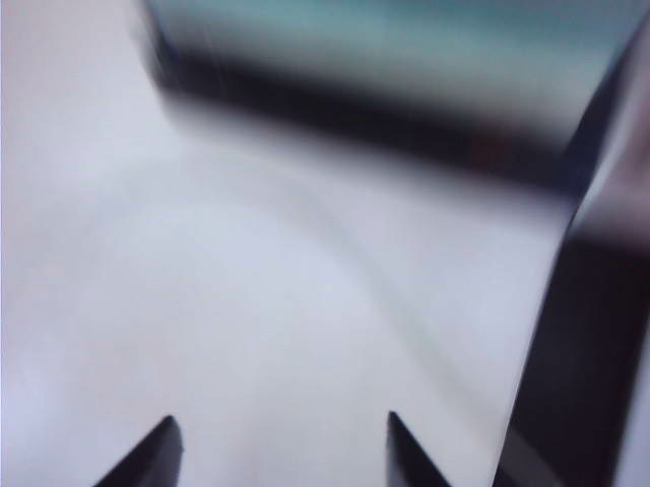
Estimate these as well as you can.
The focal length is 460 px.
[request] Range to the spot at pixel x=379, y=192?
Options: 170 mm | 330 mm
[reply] 330 mm
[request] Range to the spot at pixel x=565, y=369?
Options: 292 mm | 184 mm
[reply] 292 mm
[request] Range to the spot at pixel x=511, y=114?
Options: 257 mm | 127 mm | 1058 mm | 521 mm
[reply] 257 mm
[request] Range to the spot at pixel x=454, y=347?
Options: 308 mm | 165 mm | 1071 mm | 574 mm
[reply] 308 mm
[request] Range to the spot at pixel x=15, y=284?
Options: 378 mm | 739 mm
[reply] 378 mm
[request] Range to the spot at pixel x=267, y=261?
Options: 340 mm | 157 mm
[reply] 340 mm
